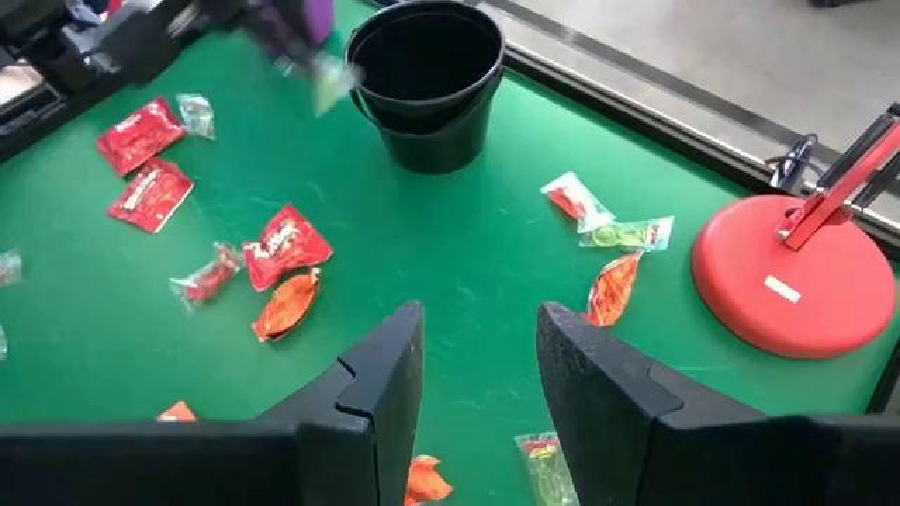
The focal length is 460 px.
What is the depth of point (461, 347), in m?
0.392
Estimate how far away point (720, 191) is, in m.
0.448
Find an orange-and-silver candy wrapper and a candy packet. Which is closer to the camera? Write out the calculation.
Orange-and-silver candy wrapper: at (613, 286), depth ~ 38.6 cm
Candy packet: at (158, 190), depth ~ 50.0 cm
Compare the depths: 38.6 < 50.0
Closer to the camera: orange-and-silver candy wrapper
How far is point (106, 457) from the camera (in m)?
0.034
